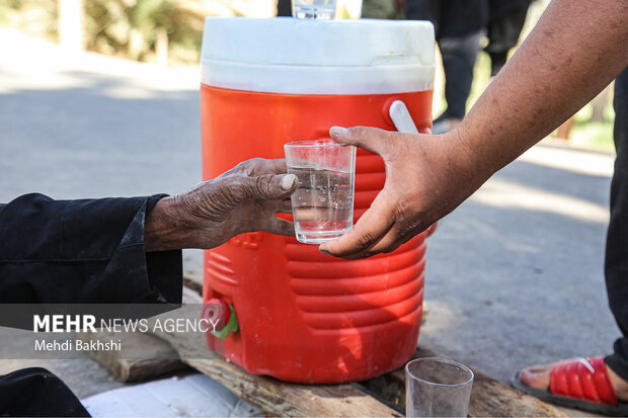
> Which object is bigger overall: the red water cooler or the white cooler lid? Reply in plain English.
the red water cooler
> How far from the camera would you say the white cooler lid is? Reply in plain English.
4.1 ft.
> Tell me the distance from the viewpoint to the red water cooler. Reply in plain English.
Somewhere near 4.3 ft.
